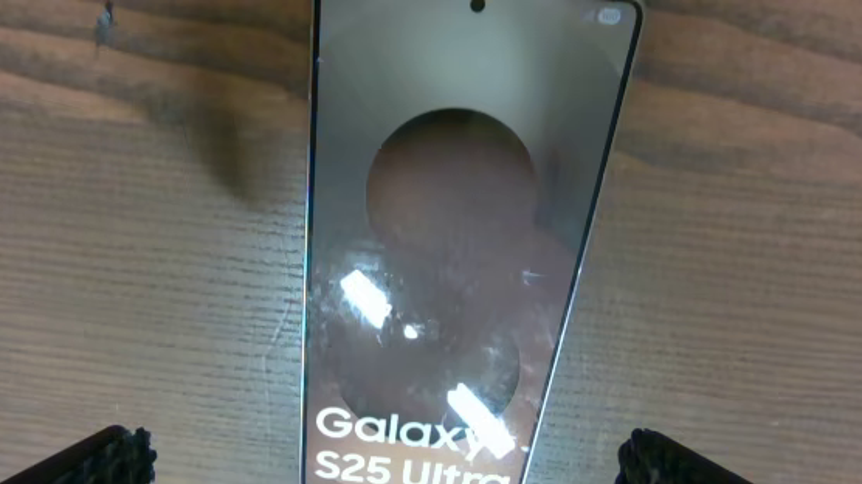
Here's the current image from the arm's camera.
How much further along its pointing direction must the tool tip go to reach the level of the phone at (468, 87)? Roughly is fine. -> Around 7 cm.
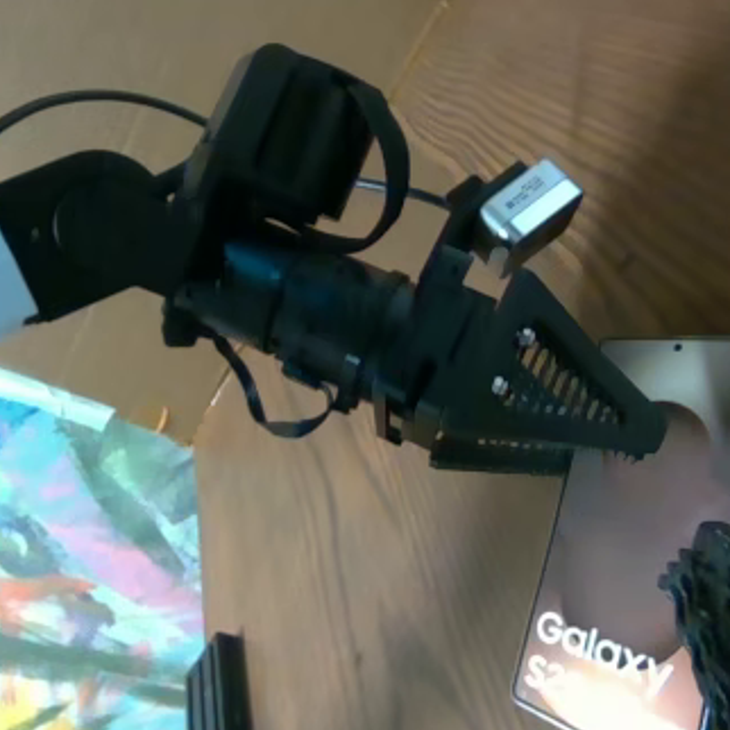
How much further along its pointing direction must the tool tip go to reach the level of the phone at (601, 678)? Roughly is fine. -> Around 13 cm.
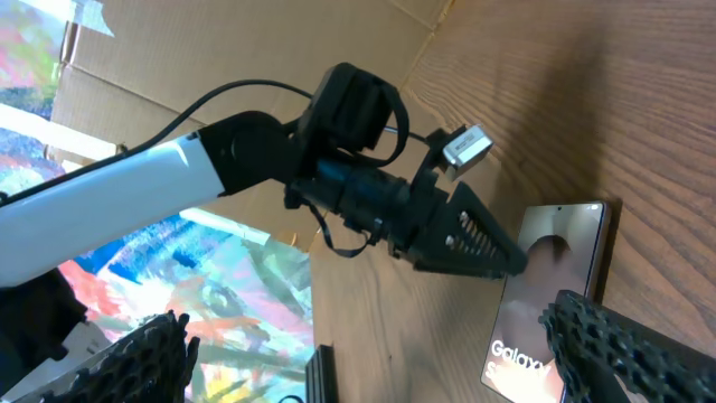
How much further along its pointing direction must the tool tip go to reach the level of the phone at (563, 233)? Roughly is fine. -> Around 18 cm.
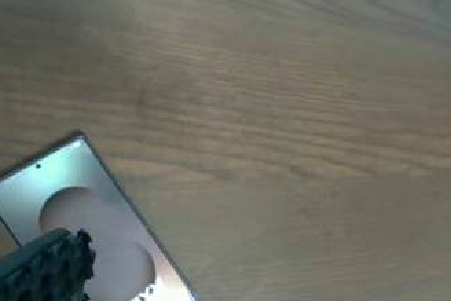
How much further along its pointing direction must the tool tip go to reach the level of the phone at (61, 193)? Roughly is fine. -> Around 19 cm.
